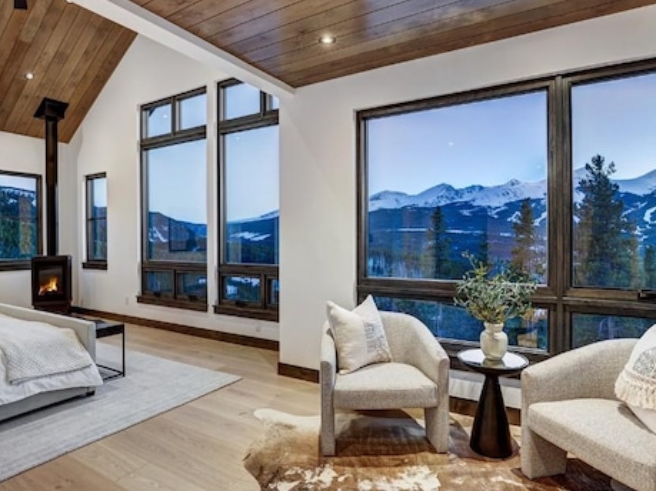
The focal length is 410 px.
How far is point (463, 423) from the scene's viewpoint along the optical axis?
3030mm

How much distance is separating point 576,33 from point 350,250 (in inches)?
90.0

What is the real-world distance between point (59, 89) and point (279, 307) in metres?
5.22

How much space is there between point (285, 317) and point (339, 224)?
3.63 ft

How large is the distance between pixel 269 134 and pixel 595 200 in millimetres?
3605

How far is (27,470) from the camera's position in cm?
243

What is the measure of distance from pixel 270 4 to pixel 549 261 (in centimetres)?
254

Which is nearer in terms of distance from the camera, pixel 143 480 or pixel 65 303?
pixel 143 480

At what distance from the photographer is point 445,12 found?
2607 millimetres

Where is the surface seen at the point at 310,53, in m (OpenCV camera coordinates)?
(-0.14, -1.52, 3.21)

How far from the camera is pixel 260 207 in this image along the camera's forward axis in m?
5.23

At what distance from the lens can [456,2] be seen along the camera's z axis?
2.48 metres

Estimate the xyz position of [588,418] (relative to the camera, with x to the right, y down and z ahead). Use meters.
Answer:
(1.29, 0.86, 2.06)

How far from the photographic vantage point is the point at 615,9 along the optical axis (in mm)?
2568

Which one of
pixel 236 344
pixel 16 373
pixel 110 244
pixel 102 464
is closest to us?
pixel 102 464

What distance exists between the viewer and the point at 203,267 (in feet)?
18.7

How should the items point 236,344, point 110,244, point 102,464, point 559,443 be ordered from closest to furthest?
1. point 559,443
2. point 102,464
3. point 236,344
4. point 110,244

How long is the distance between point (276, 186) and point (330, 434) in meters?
3.22

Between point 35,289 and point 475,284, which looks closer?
point 475,284

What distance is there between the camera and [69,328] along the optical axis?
360 centimetres

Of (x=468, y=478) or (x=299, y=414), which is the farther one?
(x=299, y=414)

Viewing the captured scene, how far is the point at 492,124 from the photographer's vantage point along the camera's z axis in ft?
10.4

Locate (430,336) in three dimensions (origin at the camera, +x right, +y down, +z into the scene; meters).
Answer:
(0.71, 0.62, 2.85)
